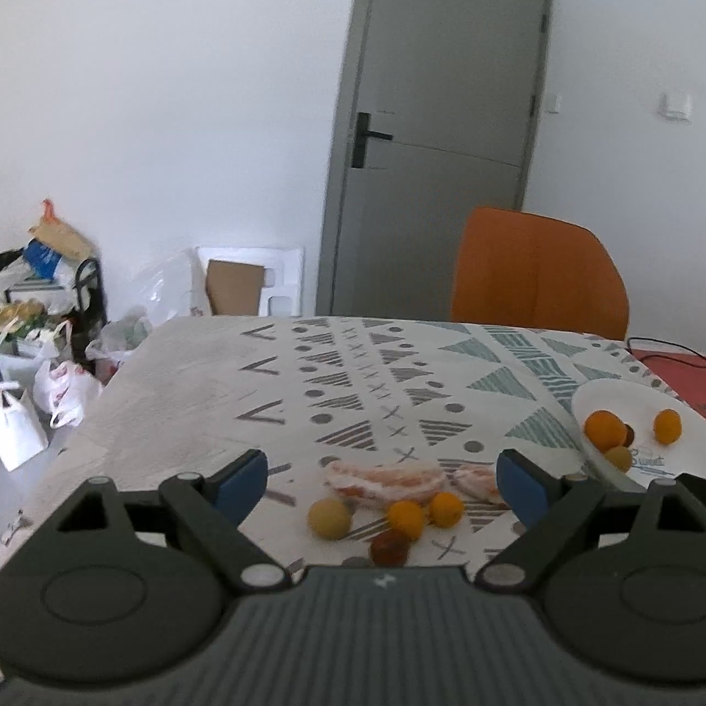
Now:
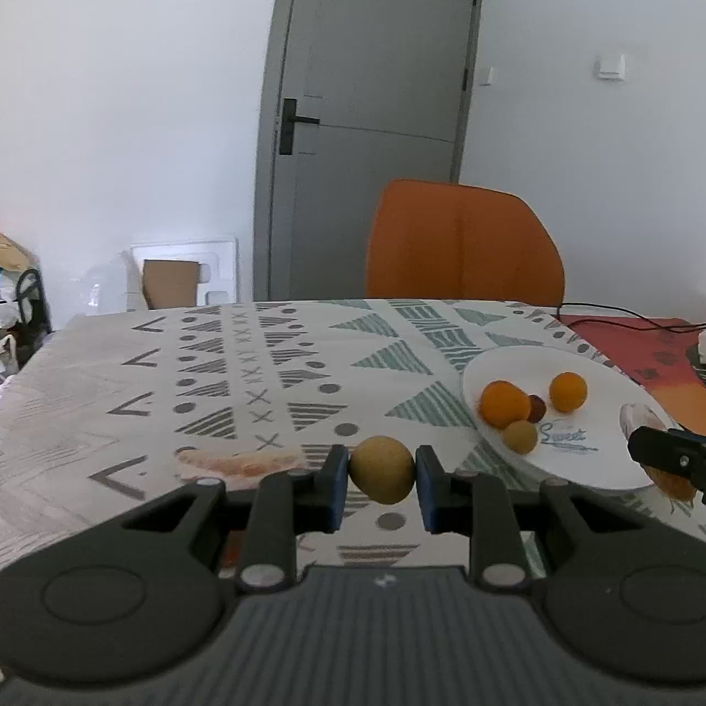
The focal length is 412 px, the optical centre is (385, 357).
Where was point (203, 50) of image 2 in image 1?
[279, 57]
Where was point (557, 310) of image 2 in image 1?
[627, 344]
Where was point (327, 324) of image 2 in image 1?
[435, 346]
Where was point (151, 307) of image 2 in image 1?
[213, 307]
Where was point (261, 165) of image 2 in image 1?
[332, 176]
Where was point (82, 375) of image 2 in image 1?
[197, 377]
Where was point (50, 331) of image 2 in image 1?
[106, 322]
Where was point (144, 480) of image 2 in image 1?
[292, 487]
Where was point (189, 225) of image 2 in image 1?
[257, 230]
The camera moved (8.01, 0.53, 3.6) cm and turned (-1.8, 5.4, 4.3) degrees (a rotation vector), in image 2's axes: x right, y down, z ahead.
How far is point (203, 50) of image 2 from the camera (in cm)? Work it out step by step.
Same point in image 1: (279, 57)
Lens distortion: too large to triangulate
Depth: about 113.9 cm
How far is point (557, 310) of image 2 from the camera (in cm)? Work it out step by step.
Same point in image 1: (627, 344)
Lens distortion: too large to triangulate
Depth: about 64.3 cm
